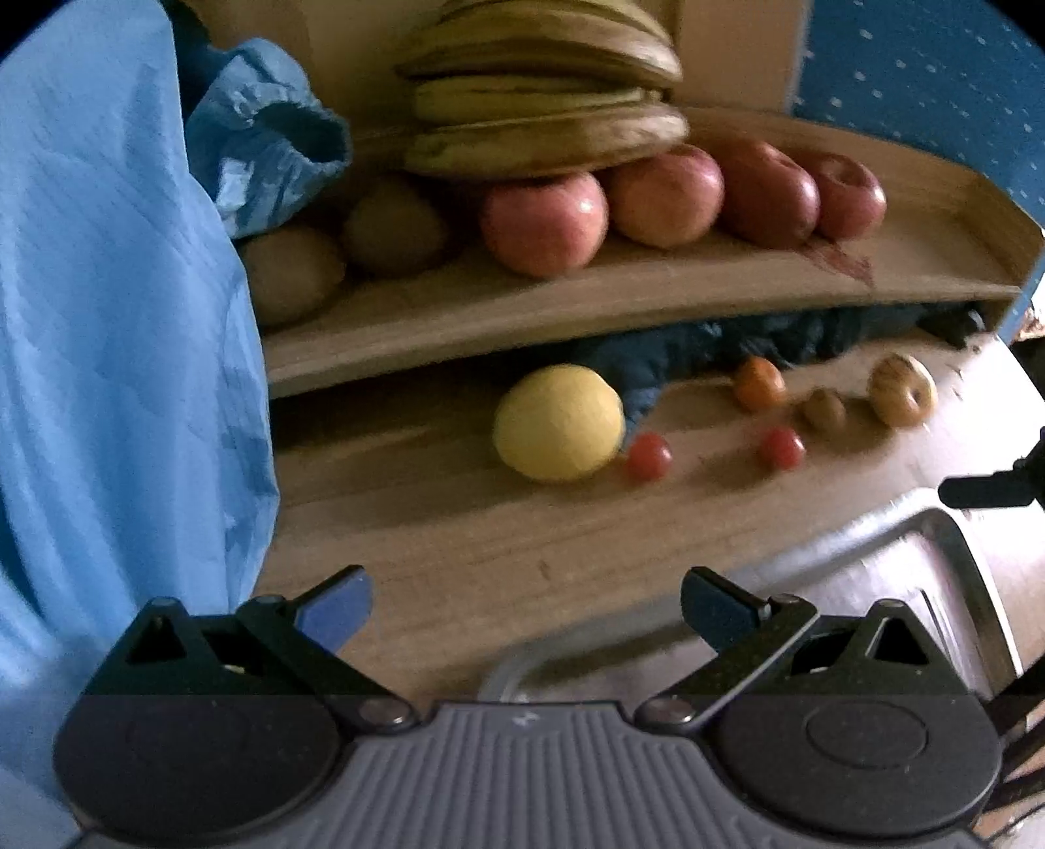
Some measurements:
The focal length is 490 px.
For the lemon, the width is 6.0 centimeters.
Side to side, the width of the small red fruit at pixel 647,455 is about 2.2 centimeters.
Comparing the small red fruit at pixel 647,455 and the light blue plastic sheet at pixel 139,482, the more distant object is the small red fruit.
